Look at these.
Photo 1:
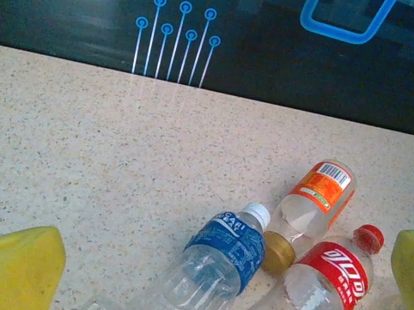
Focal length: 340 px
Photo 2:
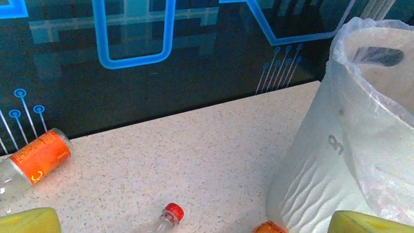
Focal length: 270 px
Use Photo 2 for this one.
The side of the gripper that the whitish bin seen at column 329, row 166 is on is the right.
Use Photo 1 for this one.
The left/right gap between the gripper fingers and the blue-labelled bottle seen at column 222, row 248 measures 0.3 centimeters to the left.
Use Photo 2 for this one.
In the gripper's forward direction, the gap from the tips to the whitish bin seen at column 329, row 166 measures 18.1 centimeters.
